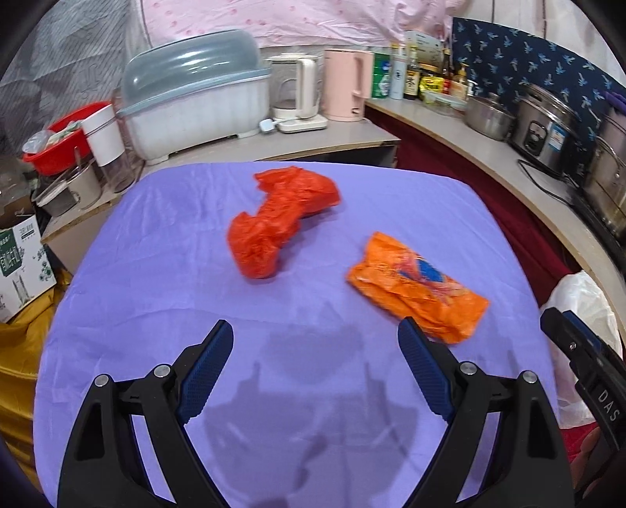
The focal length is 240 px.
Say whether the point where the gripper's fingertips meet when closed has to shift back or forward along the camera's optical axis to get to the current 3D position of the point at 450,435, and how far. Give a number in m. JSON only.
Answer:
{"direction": "back", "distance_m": 0.089}

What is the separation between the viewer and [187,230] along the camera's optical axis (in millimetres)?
287

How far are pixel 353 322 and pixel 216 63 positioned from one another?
2.049ft

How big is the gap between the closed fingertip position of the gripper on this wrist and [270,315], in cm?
9.9

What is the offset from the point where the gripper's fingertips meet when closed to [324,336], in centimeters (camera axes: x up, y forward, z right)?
(-4.0, 7.6, 1.0)

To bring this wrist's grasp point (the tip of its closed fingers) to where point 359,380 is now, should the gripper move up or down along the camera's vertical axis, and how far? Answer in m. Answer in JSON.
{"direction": "down", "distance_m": 0.072}

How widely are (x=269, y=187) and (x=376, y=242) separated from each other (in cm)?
14.0

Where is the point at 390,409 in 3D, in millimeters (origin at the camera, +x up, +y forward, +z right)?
(-129, 162, 63)

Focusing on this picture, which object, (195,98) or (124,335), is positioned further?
(195,98)

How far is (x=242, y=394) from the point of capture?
6.58 inches

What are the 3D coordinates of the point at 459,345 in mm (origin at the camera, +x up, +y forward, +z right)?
(-92, 198, 147)

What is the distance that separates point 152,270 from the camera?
0.796 ft

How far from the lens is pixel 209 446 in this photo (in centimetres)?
13.2

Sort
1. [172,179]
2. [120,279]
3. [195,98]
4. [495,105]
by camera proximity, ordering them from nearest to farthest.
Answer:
[120,279]
[172,179]
[195,98]
[495,105]

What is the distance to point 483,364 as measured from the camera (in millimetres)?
181

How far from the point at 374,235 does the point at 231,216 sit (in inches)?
7.26

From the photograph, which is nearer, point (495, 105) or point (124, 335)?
point (124, 335)

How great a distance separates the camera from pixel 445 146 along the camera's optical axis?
51.5cm

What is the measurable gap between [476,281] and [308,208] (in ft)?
0.741

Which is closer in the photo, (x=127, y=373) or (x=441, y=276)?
(x=127, y=373)

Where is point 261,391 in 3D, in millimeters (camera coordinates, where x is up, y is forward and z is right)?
(-113, 170, -43)

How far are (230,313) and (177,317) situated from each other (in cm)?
5.8

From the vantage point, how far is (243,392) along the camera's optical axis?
16.8 cm

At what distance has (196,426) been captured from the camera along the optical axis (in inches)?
5.60

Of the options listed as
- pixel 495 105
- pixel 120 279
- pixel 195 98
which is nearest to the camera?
pixel 120 279

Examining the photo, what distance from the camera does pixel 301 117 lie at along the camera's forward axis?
584 millimetres

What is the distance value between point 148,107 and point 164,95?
0.047 meters
